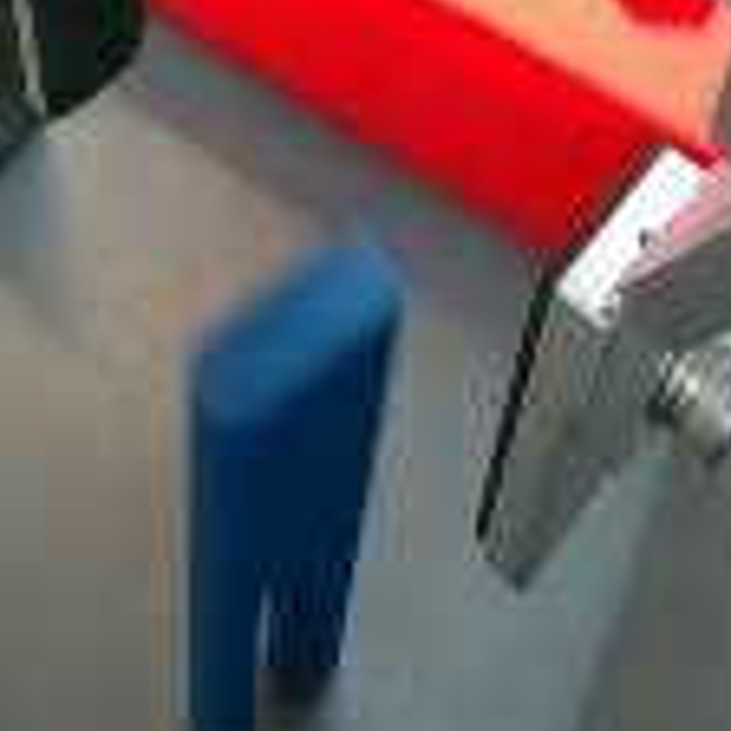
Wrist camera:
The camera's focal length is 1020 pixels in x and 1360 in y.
Prompt: The surface at (212,22) or the surface at (9,401): which one is farther away from the camera?
Response: The surface at (212,22)

Prompt: Estimate depth: the surface at (368,218).
Response: 12.7 in

Prompt: If I'm looking through this camera, how far away is the surface at (610,101)?
Response: 11.3 in

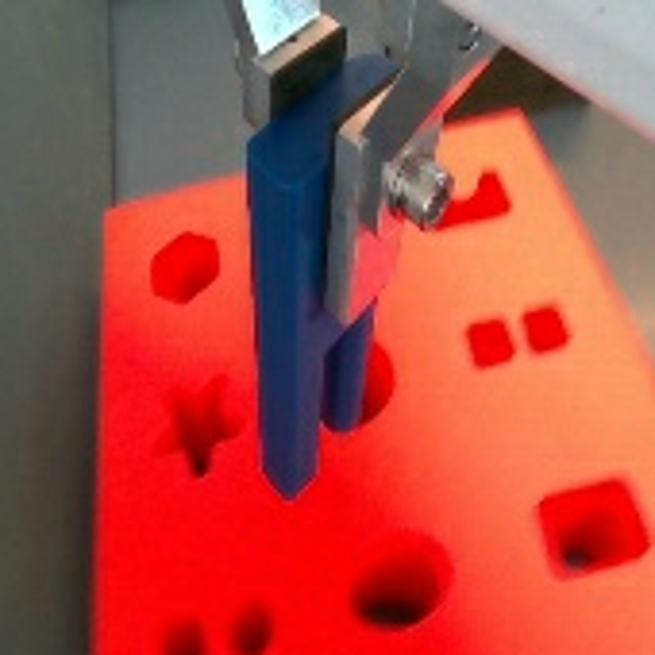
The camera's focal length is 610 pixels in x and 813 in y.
Prompt: The surface at (583,125) or the surface at (40,560): which one is farther away from the camera?
Response: The surface at (583,125)

Prompt: Estimate depth: the surface at (483,113).
Response: 16.1 in

Prompt: If I'm looking through this camera, how far away is the surface at (556,28)?
Response: 2.8 in

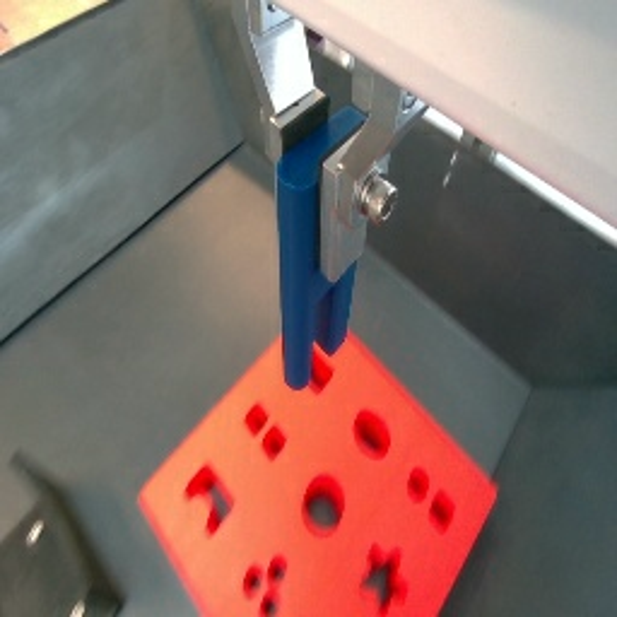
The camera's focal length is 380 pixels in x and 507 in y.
Prompt: The surface at (362,155) or the surface at (179,514): which one is farther away from the camera?
Response: The surface at (179,514)

Prompt: Estimate depth: the surface at (285,78).
Response: 5.0 in

Prompt: If I'm looking through this camera, how far away is the surface at (167,107)?
Response: 21.6 in

